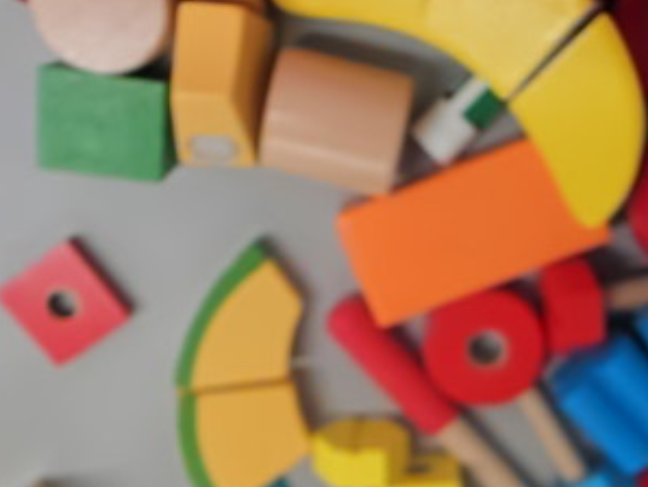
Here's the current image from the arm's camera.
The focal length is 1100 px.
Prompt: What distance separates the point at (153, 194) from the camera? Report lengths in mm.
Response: 421 mm

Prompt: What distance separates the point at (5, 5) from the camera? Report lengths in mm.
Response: 410 mm

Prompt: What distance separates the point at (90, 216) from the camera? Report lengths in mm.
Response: 425 mm

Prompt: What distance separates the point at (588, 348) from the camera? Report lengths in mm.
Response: 403 mm

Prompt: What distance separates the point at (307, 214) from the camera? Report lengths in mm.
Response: 420 mm

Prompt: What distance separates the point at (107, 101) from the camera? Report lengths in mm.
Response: 381 mm

